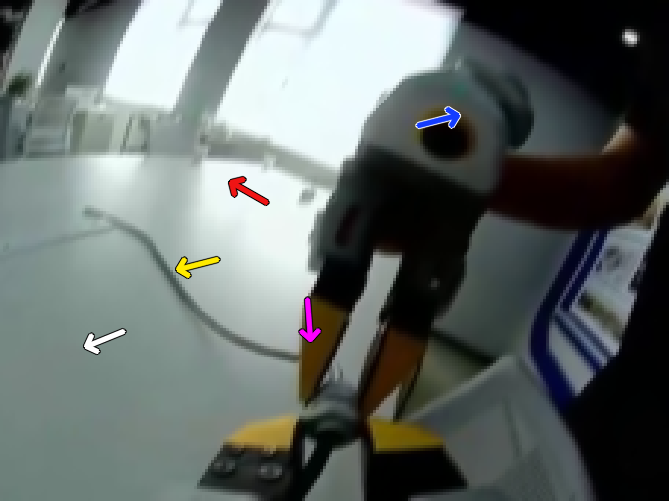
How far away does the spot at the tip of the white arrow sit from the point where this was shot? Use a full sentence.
The estimated depth of the spot at the tip of the white arrow from the camera is 234mm.

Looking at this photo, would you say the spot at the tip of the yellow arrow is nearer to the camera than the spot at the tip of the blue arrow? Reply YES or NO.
NO

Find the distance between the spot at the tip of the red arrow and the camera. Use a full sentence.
Judging by eye, the spot at the tip of the red arrow is 1227mm from the camera.

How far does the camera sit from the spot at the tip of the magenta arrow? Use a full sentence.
From where the picture was taken, the spot at the tip of the magenta arrow is about 133mm away.

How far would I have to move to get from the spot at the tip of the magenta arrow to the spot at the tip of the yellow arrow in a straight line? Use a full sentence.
From the spot at the tip of the magenta arrow to the spot at the tip of the yellow arrow it is 406mm.

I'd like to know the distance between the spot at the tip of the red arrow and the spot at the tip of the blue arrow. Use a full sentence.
The real-world distance between the spot at the tip of the red arrow and the spot at the tip of the blue arrow is approximately 1229mm.

